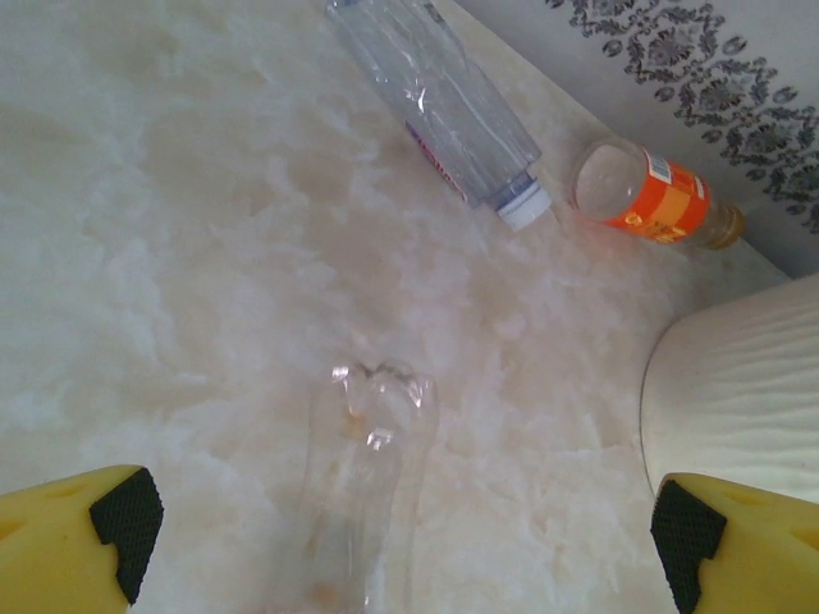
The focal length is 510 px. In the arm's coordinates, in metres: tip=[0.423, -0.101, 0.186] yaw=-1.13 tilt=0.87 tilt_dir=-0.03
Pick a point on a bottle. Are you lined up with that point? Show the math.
Bottle: at (451, 108)
Spot straight below the gripper: (233, 473)
Error right in the picture: about 0.095 m
Error up in the picture: about 0.209 m
Picture right, in the arm's axes = (cos(yaw), sin(yaw)) = (cos(-1.13), sin(-1.13)) = (0.427, -0.904)
Picture up, in the arm's axes = (-sin(yaw), cos(yaw)) = (0.904, 0.427)
Move = error right * picture right + error up * picture up = 0.095 * (0.427, -0.904) + 0.209 * (0.904, 0.427) = (0.230, 0.003) m
Target = tip + move = (0.423, -0.101) + (0.230, 0.003) = (0.653, -0.098) m
Length of the move = sqrt(0.230^2 + 0.003^2) = 0.230 m
Lined up (within 0.02 m)? 0.230 >= 0.02, so no
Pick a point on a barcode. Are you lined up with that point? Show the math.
Barcode: at (658, 166)
Spot straight below the gripper: (233, 473)
Error right in the picture: about 0.245 m
Error up in the picture: about 0.200 m
Picture right, in the arm's axes = (cos(yaw), sin(yaw)) = (cos(-1.13), sin(-1.13)) = (0.427, -0.904)
Picture up, in the arm's axes = (-sin(yaw), cos(yaw)) = (0.904, 0.427)
Move = error right * picture right + error up * picture up = 0.245 * (0.427, -0.904) + 0.200 * (0.904, 0.427) = (0.285, -0.136) m
Target = tip + move = (0.423, -0.101) + (0.285, -0.136) = (0.708, -0.237) m
Length of the move = sqrt(0.285^2 + (-0.136)^2) = 0.316 m
Lined up (within 0.02 m)? 0.316 >= 0.02, so no
